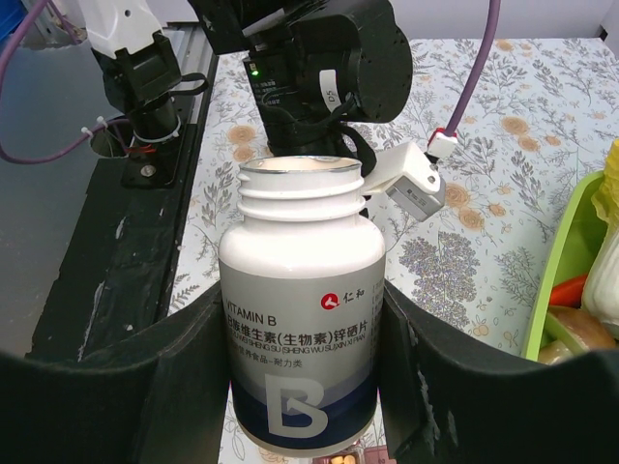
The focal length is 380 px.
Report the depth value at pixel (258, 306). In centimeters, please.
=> around 9.8 centimeters
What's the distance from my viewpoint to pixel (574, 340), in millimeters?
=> around 310 millimeters
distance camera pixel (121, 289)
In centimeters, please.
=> around 40.9 centimeters
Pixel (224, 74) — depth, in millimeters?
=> around 631 millimeters
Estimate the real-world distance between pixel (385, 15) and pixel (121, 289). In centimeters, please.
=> around 36.5 centimeters
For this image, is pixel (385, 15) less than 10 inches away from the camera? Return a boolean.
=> true
